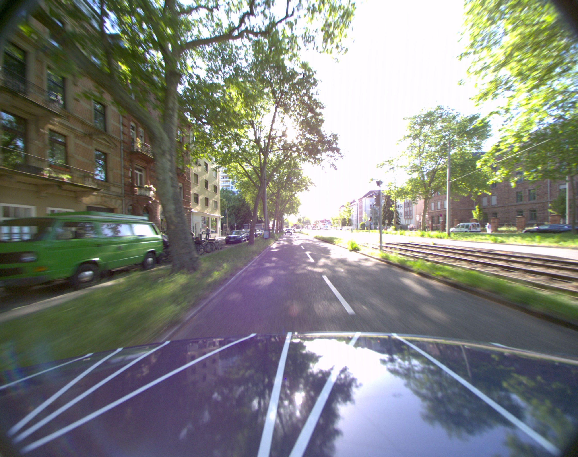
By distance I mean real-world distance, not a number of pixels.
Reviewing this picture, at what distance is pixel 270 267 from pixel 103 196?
14.2 metres

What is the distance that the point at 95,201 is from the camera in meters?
14.1

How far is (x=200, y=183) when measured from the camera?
3072 cm

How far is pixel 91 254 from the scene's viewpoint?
536 cm

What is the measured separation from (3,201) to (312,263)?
48.2 feet

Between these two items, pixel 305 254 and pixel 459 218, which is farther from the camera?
pixel 459 218

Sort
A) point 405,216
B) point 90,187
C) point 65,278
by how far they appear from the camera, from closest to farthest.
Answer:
1. point 65,278
2. point 90,187
3. point 405,216

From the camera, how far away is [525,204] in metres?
38.9

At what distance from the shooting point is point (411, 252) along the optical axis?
1241 centimetres

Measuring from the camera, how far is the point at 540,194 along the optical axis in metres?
36.6

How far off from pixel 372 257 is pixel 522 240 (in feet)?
55.0

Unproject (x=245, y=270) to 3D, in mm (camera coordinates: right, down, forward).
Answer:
(-1796, 1593, 8227)

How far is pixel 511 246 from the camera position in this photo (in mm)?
15845

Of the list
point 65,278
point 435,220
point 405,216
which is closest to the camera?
point 65,278

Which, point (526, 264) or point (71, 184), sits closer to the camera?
point (526, 264)

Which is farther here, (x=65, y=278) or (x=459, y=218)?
(x=459, y=218)

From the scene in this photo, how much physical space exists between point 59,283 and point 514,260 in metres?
16.4

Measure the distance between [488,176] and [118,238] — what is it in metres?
46.9

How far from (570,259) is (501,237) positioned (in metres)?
12.3

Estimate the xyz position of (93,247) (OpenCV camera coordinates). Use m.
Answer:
(-5.27, 0.46, 5.45)

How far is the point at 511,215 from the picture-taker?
41.5 m

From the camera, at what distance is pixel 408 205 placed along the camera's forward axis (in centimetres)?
7569

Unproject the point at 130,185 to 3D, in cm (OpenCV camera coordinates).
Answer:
(-1344, -379, 1705)
